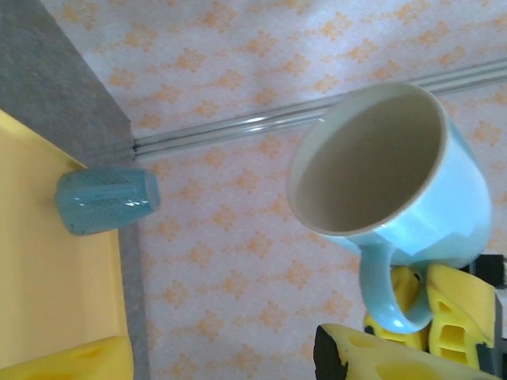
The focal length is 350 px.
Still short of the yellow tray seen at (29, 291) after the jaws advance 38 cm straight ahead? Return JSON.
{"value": false}
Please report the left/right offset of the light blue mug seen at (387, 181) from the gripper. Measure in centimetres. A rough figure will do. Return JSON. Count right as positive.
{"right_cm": 10}
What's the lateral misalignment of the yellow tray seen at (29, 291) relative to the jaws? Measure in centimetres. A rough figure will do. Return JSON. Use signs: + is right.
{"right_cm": -18}
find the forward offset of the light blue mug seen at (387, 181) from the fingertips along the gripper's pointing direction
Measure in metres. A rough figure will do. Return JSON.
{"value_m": 0.13}
